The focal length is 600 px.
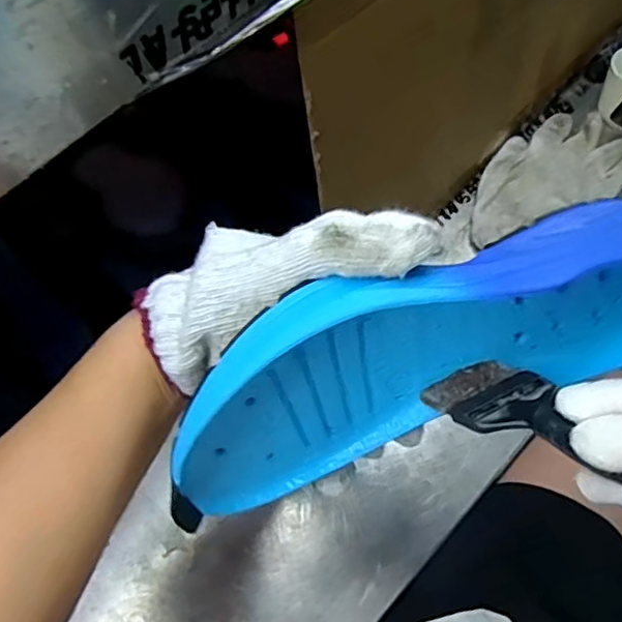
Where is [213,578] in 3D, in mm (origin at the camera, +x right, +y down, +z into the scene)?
(-81, 224, 508)

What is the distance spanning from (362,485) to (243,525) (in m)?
0.107

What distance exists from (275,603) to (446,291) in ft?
1.221

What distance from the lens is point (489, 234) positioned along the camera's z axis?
58.6 cm

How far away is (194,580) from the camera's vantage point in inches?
20.00

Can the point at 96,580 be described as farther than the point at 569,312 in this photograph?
Yes

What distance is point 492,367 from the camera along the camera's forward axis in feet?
0.882

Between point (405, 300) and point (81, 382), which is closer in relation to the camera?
point (405, 300)

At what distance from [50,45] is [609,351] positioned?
10.49 inches

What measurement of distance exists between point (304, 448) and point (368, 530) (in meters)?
0.265

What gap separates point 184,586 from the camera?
507 mm

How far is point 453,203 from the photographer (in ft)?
2.025

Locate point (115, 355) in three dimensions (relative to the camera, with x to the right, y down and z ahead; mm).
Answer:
(-84, 19, 264)

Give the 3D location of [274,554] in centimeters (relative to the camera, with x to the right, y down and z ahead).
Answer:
(-3.0, 20.5, 50.7)

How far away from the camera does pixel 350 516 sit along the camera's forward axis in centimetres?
50.9

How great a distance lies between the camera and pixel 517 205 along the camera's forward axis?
1.996 feet

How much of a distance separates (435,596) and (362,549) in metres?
0.070

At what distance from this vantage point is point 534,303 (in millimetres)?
261

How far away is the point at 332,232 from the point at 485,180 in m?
0.428

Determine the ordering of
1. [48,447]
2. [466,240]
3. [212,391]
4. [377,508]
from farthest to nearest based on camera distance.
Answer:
1. [466,240]
2. [377,508]
3. [48,447]
4. [212,391]

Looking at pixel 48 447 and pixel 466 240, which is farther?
pixel 466 240

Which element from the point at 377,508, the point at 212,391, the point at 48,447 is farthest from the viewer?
the point at 377,508

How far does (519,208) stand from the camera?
610 millimetres
